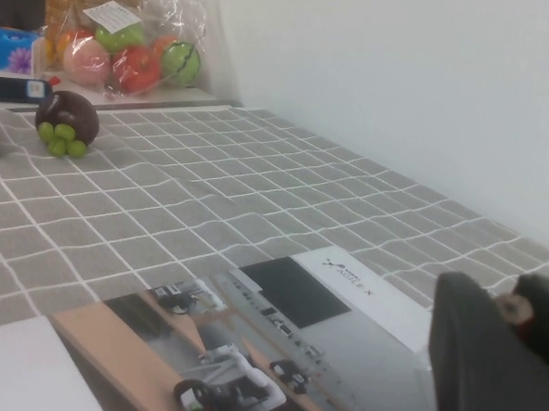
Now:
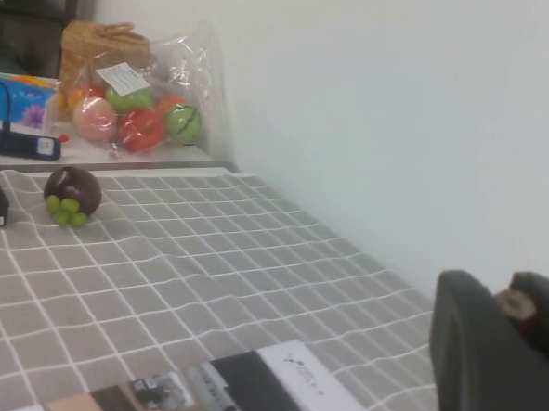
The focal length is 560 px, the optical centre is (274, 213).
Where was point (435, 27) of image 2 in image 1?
out of view
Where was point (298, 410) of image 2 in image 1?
[347, 309]
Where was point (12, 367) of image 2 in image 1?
[12, 288]
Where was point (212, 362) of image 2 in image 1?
[241, 268]
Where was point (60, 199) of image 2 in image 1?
[54, 126]
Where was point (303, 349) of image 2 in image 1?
[342, 253]
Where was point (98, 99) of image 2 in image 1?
[88, 39]
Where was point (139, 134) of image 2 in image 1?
[135, 72]
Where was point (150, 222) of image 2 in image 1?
[156, 151]
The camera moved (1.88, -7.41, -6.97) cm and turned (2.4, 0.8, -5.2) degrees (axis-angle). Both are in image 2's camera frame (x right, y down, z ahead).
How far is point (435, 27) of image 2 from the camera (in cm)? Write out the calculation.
Same point in image 1: out of view, so can't triangulate
Depth: about 76.1 cm
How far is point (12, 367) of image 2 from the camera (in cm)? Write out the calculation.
Same point in image 1: (12, 288)
Lens distortion: small
With the camera's turn undone = (12, 288) rotated by (-2.4, -0.8, 5.2) degrees = (-6, 288)
Shift in y = 288 - 367 = -79 px
Pixels from centre = 288 - 213 = 75 px
Depth = (focal length * move down - pixels from centre * move ahead) / shift = (560 * (-7.41) - 75 * (-6.97)) / (-79) = (-4149.6 - (-522.75)) / (-79) = -3626.85 / (-79) = 45.9 cm
